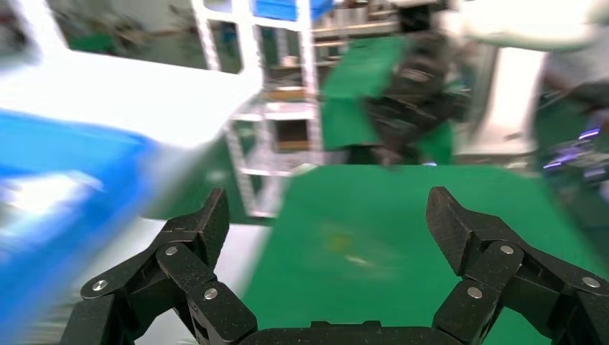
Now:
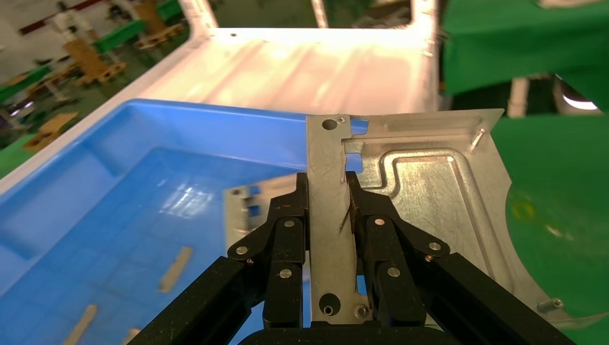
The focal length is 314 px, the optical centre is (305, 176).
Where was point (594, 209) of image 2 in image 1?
[390, 239]
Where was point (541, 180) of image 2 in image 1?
[358, 217]
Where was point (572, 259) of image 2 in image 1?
[366, 283]
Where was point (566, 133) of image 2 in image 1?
[384, 178]
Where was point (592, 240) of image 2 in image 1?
[384, 265]
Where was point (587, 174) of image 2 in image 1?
[391, 210]
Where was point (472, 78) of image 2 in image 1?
[344, 136]
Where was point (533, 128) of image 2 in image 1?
[362, 174]
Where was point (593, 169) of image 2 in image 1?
[396, 207]
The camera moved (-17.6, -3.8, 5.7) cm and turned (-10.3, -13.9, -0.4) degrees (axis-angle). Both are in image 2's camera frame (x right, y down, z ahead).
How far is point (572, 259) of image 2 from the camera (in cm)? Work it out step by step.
Match in image 1: (366, 283)
Lens distortion: small
With the camera's turn undone = (366, 283) rotated by (10.3, 13.9, 0.4) degrees = (445, 229)
Shift in x = 445 - 572 = -127 px
Pixels from centre = 445 - 305 = 140 px
Depth = (focal length * move right - pixels from centre * move ahead) / shift = (314 * (-17.6) - 140 * 5.7) / (-127) = (-5526.4 - 798) / (-127) = -6324.4 / (-127) = 49.8 cm
